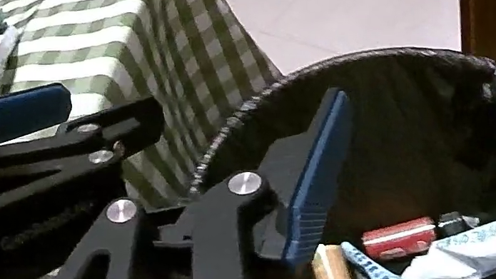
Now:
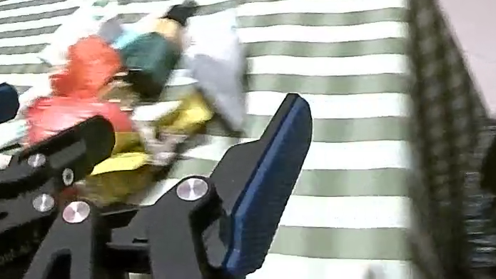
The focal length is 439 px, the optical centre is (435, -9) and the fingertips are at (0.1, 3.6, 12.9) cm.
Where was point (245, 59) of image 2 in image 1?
[7, 70]
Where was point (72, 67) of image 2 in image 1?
out of view
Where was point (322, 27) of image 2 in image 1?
[72, 36]
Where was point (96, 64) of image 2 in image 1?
out of view
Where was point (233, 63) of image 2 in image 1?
out of view
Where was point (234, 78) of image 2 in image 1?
out of view
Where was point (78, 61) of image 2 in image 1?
out of view
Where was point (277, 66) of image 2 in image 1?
[28, 74]
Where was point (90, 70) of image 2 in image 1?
out of view
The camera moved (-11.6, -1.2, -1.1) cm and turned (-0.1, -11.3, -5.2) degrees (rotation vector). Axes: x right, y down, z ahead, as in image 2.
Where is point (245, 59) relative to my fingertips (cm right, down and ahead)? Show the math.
In image 1: (7, 70)
Lens distortion: too large to triangulate
Depth ~ 22.7 cm
Right of the camera ~ -10.6 cm
Down from the camera ~ 3.8 cm
From the fingertips = (right, down, depth) - fingertips = (-10.6, 3.8, 22.7) - (0.1, 3.6, 12.9) = (-10.7, 0.2, 9.8) cm
Would closing now pinch that exact spot? no
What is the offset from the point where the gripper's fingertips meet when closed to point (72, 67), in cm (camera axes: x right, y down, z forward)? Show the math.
In image 1: out of view, so can't triangulate
Depth ~ 19.0 cm
Right of the camera ~ -21.5 cm
Down from the camera ~ 4.5 cm
From the fingertips = (right, down, depth) - fingertips = (-21.5, 4.5, 19.0) - (0.1, 3.6, 12.9) = (-21.6, 0.9, 6.1) cm
Would closing now pinch that exact spot? no
